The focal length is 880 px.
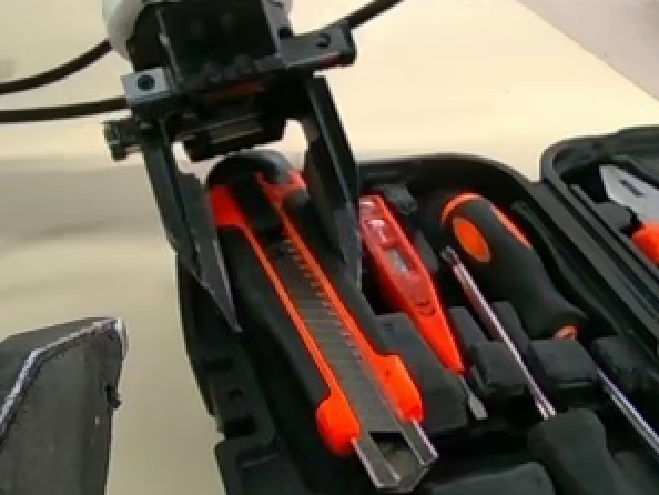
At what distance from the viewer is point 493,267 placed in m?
0.310

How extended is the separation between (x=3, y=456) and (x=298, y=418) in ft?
0.565

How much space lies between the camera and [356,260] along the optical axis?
0.905ft

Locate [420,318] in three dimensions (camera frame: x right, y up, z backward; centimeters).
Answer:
(2.9, -2.3, -27.8)

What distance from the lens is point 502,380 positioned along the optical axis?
25.6cm

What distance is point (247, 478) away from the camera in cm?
21.8

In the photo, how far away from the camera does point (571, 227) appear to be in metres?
0.321

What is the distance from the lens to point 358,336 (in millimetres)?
247

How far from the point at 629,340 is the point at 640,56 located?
0.319m

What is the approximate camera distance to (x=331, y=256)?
0.278 meters

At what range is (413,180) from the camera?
360mm

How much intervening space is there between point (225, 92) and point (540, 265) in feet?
0.410

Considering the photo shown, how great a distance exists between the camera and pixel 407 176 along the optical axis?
1.177ft

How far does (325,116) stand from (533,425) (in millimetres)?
112

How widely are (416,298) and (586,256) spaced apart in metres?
0.067

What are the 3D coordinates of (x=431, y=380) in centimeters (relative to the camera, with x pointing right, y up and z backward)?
(3.0, -3.9, -25.5)

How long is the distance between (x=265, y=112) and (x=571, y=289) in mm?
120

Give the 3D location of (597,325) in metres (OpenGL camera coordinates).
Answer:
(0.089, -0.026, -0.287)
